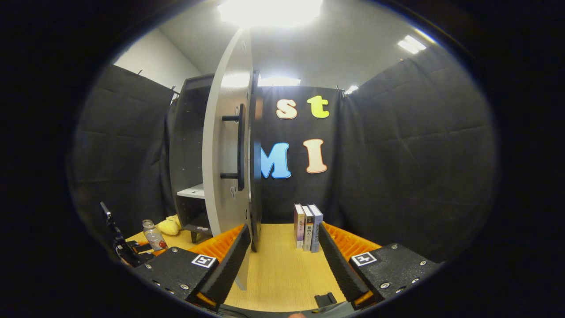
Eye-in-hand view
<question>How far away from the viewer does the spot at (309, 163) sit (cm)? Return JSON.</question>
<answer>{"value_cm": 104.1}</answer>
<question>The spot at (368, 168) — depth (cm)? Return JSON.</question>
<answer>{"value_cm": 80.4}</answer>
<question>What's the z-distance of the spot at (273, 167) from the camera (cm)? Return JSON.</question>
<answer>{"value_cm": 102.9}</answer>
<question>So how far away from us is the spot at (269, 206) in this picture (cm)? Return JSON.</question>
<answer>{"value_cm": 100.8}</answer>
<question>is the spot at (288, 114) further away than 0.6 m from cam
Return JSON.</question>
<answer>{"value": true}</answer>
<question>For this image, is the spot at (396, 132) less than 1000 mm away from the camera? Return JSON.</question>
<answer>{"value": true}</answer>
